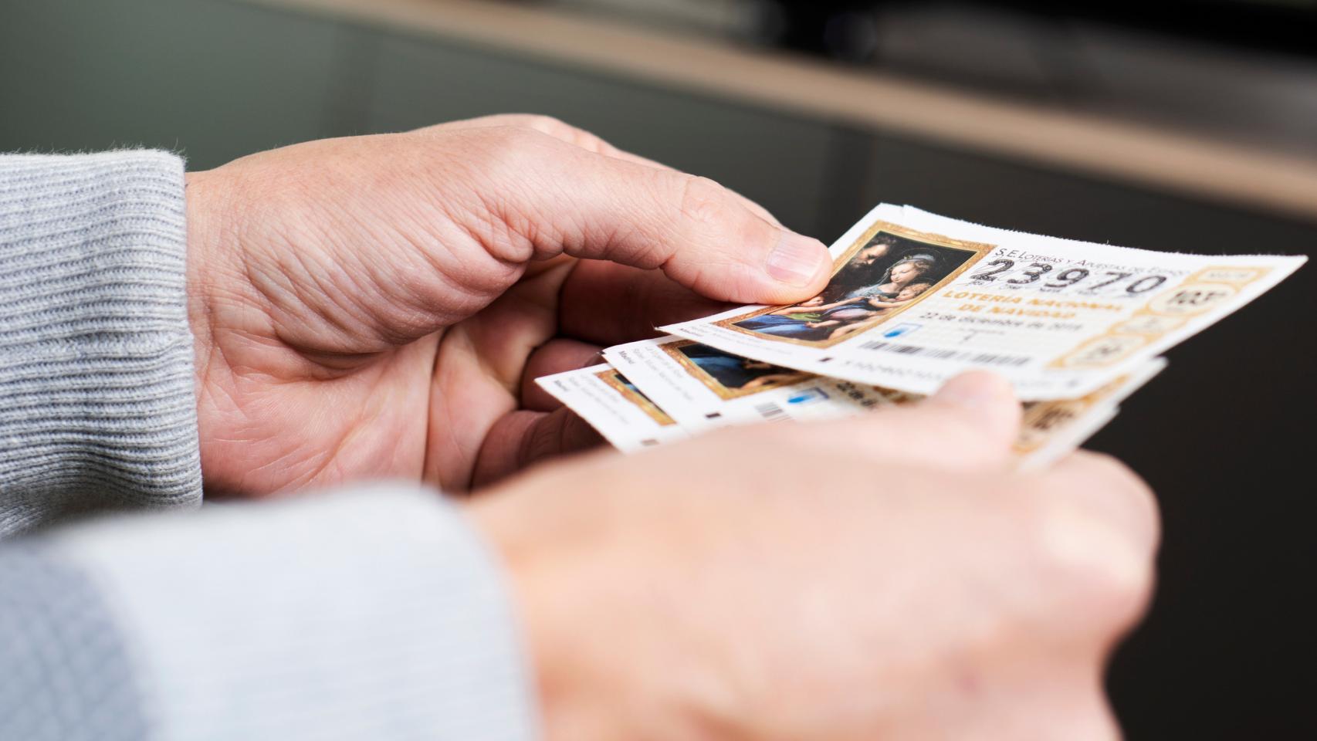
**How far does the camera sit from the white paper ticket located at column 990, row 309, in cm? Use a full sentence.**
Seen from the camera, the white paper ticket located at column 990, row 309 lies at a depth of 30.2 centimeters.

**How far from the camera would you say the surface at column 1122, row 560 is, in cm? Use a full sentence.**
The surface at column 1122, row 560 lies at roughly 21.2 centimeters from the camera.

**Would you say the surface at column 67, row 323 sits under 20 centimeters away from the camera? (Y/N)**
N

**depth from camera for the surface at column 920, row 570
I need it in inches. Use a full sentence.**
The z-distance from the camera to the surface at column 920, row 570 is 8.1 inches.

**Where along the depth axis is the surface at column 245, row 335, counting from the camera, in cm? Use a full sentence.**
The surface at column 245, row 335 is at a depth of 33.3 centimeters.

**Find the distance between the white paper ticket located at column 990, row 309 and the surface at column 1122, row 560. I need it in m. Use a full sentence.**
From the white paper ticket located at column 990, row 309 to the surface at column 1122, row 560 it is 0.099 meters.

